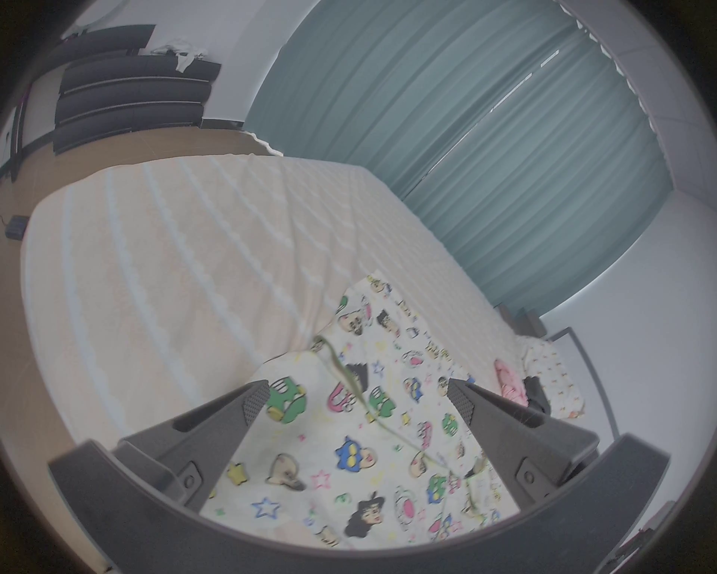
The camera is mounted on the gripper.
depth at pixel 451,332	54.2 cm.
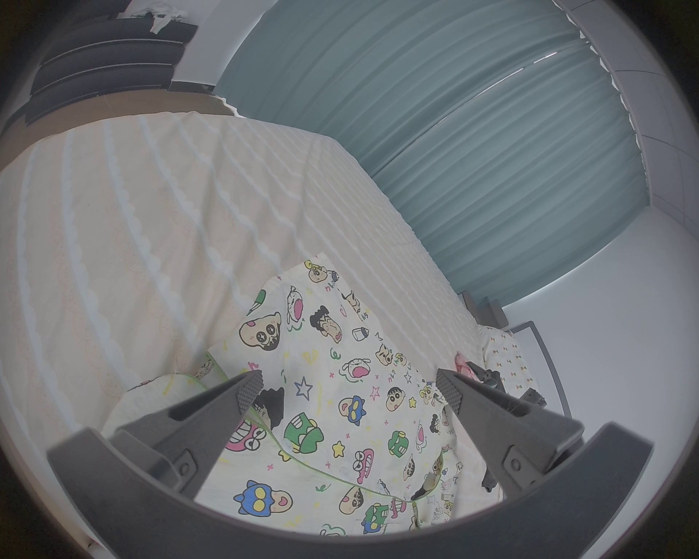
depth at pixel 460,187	109.8 cm.
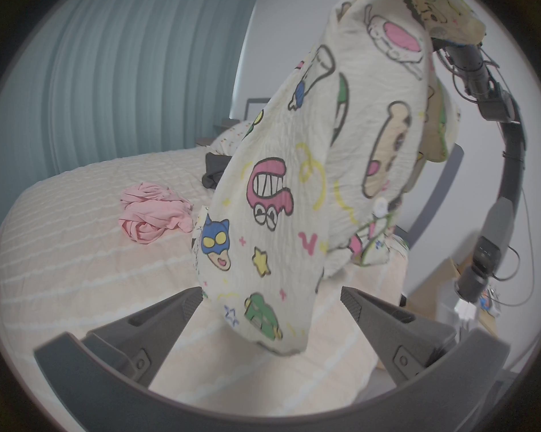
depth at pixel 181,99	95.1 cm.
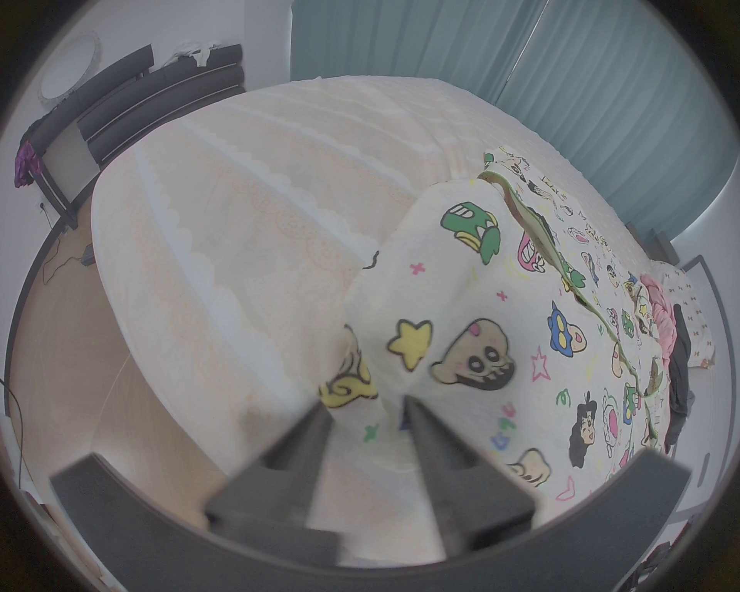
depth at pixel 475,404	8.6 cm.
